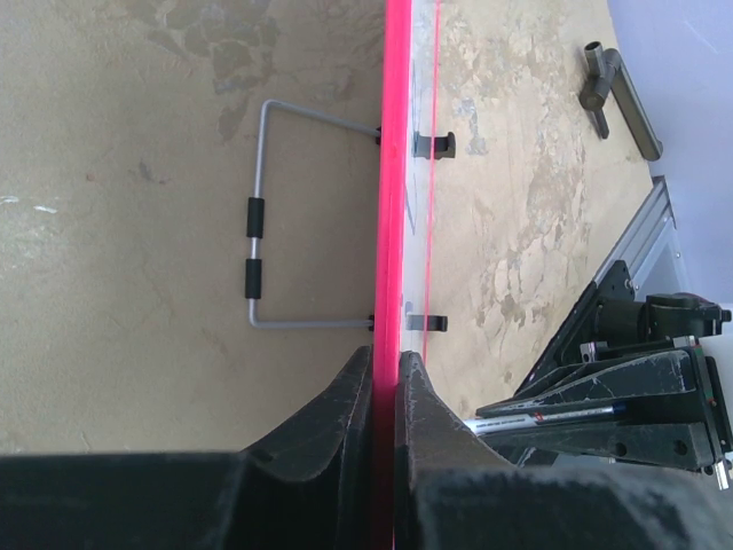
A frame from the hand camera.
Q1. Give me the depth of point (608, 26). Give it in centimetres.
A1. Estimated at 63.4 centimetres.

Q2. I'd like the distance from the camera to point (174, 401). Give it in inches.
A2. Looks like 12.1 inches.

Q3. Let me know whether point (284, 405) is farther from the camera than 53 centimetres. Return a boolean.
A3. False

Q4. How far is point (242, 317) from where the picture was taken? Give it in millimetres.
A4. It's roughly 332 millimetres from the lens.

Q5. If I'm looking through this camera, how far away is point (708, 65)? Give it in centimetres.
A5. The camera is 60.9 centimetres from point (708, 65).

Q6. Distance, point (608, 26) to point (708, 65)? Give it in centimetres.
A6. They're about 14.1 centimetres apart.

